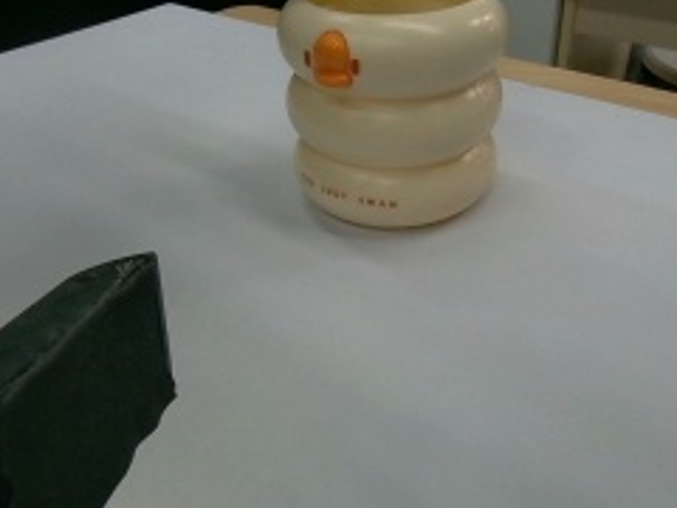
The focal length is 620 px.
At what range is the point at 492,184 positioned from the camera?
0.321 metres

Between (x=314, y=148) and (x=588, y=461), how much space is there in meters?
0.175

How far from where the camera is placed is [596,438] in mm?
192

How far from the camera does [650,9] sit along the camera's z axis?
1272 millimetres

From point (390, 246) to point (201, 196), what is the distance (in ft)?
0.363

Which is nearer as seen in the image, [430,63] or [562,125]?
[430,63]

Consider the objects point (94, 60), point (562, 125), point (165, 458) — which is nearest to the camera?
point (165, 458)

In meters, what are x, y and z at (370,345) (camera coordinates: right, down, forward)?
(0.013, 0.035, 0.235)

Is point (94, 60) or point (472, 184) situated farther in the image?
point (94, 60)

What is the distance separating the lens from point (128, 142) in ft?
1.276

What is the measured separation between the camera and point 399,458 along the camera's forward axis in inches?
7.66

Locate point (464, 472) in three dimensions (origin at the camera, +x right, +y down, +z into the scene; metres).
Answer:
(0.039, 0.067, 0.188)

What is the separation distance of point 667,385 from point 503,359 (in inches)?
2.25

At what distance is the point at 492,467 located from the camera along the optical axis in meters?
0.189

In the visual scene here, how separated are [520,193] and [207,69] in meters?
0.287

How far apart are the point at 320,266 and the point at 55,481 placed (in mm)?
209

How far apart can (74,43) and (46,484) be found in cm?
56.8

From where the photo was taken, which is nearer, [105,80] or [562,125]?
[562,125]

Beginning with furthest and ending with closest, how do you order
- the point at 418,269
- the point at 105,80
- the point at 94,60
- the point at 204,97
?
1. the point at 94,60
2. the point at 105,80
3. the point at 204,97
4. the point at 418,269

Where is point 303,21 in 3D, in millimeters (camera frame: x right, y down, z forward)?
(-14, -96, 253)

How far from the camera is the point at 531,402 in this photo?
0.677ft

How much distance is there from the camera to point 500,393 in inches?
8.29

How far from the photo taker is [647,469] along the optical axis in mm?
182
